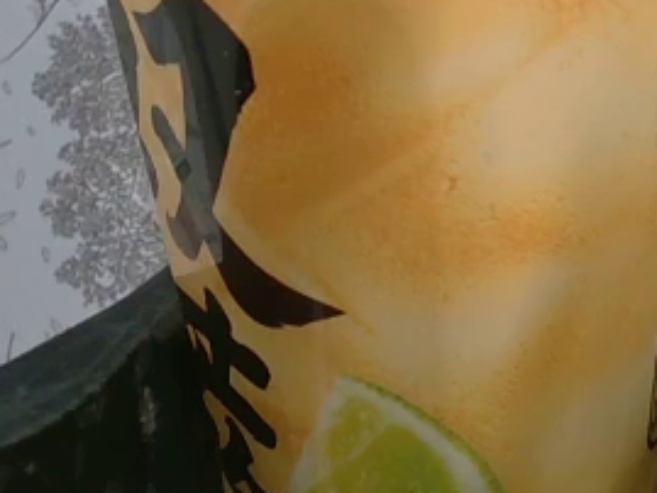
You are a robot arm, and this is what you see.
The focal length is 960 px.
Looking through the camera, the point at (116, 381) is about 8.8 centimeters away.
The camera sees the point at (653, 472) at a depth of 10.5 centimeters.
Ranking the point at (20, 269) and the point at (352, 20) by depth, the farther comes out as the point at (20, 269).
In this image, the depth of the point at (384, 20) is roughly 6.4 centimeters.
